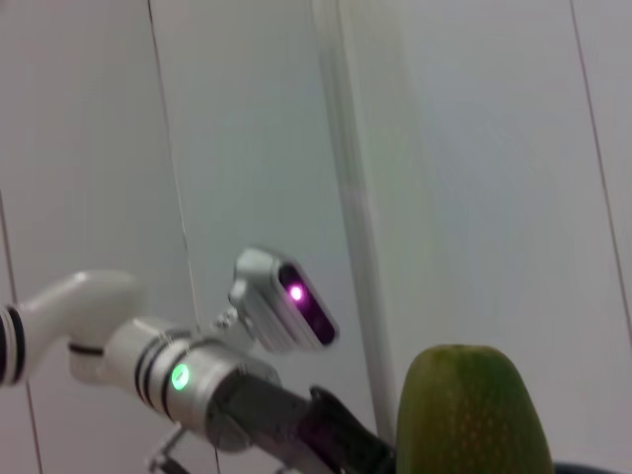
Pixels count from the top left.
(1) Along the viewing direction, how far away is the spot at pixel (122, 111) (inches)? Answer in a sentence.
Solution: Seen from the camera, the spot at pixel (122, 111) lies at a depth of 58.0 inches.
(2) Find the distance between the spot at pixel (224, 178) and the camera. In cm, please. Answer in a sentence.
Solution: The spot at pixel (224, 178) appears at a camera distance of 146.9 centimeters.
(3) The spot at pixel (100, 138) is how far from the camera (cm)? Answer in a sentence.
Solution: The spot at pixel (100, 138) has a depth from the camera of 147.5 centimeters.
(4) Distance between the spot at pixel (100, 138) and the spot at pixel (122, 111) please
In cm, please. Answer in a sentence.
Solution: A string stretched from the spot at pixel (100, 138) to the spot at pixel (122, 111) would measure 8.8 centimeters.
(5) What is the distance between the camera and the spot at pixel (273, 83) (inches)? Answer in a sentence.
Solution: The depth of the spot at pixel (273, 83) is 55.3 inches.
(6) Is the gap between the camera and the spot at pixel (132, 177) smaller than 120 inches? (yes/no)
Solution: yes
